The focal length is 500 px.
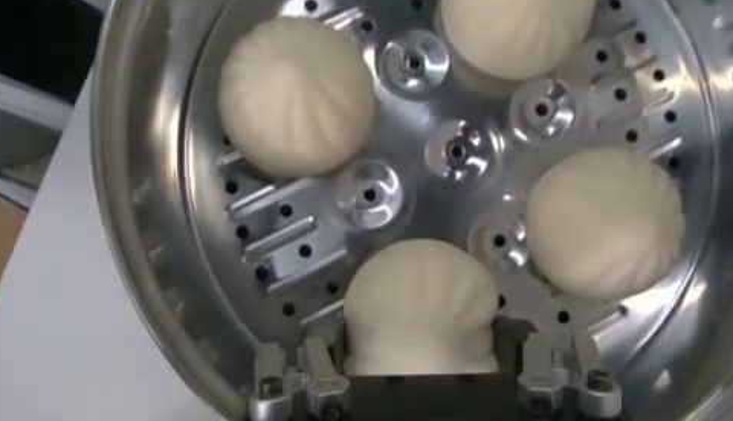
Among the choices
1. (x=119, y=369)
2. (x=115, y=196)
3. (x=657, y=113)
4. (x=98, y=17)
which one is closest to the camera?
(x=115, y=196)

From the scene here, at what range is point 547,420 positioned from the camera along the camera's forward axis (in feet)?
0.455

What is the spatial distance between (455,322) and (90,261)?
32.4 cm

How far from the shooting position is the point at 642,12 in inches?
9.72

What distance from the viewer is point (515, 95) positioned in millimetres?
254

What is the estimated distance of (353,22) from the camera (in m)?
0.260

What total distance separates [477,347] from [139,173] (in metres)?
0.164

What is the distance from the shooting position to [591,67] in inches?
9.85

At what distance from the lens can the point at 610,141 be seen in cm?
24.8

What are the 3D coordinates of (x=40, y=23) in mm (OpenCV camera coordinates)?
(-492, -283, 807)

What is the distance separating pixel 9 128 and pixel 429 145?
101.3 cm

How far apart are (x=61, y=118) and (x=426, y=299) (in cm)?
94.8

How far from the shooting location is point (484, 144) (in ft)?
0.834

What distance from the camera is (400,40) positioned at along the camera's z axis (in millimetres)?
258

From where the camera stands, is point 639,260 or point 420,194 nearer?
point 639,260

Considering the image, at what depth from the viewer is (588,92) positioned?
249 mm

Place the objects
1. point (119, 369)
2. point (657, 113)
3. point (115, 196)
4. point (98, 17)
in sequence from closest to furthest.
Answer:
point (115, 196) < point (657, 113) < point (119, 369) < point (98, 17)

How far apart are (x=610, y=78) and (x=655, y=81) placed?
0.077ft

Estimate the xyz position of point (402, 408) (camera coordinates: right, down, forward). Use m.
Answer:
(0.011, 0.058, 0.147)

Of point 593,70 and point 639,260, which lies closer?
point 639,260

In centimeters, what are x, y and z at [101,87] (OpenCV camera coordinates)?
(-10.4, -4.9, 20.9)

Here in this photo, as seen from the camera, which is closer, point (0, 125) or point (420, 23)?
point (420, 23)
